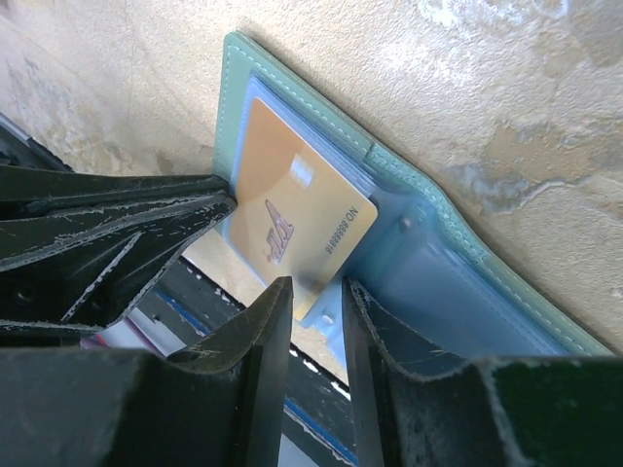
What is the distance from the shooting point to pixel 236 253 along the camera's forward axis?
0.189 m

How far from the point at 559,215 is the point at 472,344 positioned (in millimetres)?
46

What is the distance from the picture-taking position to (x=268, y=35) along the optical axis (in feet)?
0.379

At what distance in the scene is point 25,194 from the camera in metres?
0.124

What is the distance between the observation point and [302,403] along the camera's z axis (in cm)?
24.1

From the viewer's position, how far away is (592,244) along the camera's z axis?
8.9 centimetres

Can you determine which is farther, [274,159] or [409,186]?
[274,159]

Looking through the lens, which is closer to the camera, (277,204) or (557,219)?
(557,219)

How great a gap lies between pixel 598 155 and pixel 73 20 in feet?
0.729

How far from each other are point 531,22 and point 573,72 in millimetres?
13

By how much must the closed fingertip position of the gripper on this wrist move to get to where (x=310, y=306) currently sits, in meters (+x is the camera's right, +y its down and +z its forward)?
(-0.002, 0.011, 0.014)

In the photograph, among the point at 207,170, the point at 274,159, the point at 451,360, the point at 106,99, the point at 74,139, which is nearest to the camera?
the point at 451,360

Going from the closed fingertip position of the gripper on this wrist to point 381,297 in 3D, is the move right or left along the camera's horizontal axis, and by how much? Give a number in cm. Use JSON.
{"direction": "right", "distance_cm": 2.3}

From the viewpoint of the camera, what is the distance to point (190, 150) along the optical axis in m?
0.177

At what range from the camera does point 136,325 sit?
1.341 ft

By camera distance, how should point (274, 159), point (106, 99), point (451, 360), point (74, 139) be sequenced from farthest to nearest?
point (74, 139), point (106, 99), point (274, 159), point (451, 360)

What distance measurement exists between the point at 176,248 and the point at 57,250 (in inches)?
1.82

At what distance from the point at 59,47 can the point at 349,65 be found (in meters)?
0.188

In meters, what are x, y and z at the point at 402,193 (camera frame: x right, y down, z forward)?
(0.023, -0.013, 0.108)

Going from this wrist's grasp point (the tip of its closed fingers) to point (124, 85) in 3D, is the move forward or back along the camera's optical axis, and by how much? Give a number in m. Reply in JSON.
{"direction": "forward", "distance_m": 0.033}

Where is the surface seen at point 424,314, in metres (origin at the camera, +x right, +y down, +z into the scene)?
(0.034, 0.024, 0.123)

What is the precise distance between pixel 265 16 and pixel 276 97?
0.023 m

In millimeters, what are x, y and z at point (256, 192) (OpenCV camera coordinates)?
(-24, -18, 149)

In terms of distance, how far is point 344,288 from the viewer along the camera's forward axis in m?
0.138

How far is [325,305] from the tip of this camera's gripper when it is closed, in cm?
1.3

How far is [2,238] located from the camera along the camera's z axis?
0.374ft

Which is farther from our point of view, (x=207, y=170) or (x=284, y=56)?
(x=207, y=170)
